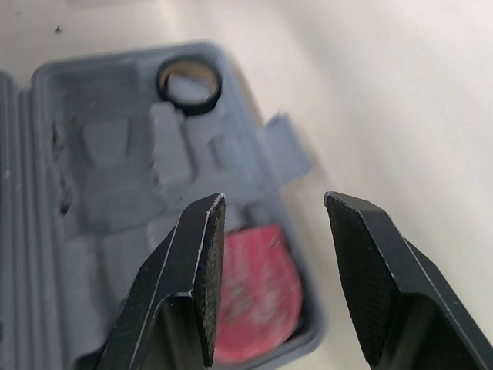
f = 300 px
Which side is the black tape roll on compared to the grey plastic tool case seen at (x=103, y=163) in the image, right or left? right
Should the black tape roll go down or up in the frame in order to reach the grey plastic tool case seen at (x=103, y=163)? down
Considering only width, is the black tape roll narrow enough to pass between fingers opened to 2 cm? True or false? false
